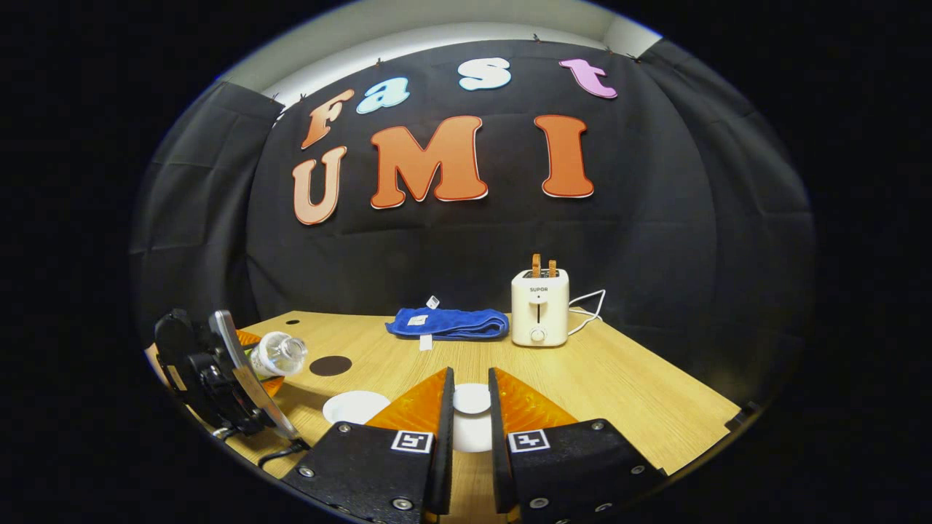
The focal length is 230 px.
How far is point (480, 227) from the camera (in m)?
0.63
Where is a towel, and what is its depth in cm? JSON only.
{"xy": [448, 322], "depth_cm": 56.0}
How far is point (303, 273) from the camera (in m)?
0.73
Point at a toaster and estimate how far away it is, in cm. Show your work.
Position in the image: (539, 309)
Edges: (511, 300), (569, 300)
Apparent size = 569 - 511 = 58 px
Real size ≈ 11.2 cm
Distance = focal length · real size / apparent size = 230 · 11.2 / 58 = 44.4 cm
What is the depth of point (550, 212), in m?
0.58
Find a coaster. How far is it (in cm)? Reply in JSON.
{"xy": [330, 365], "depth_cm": 36.8}
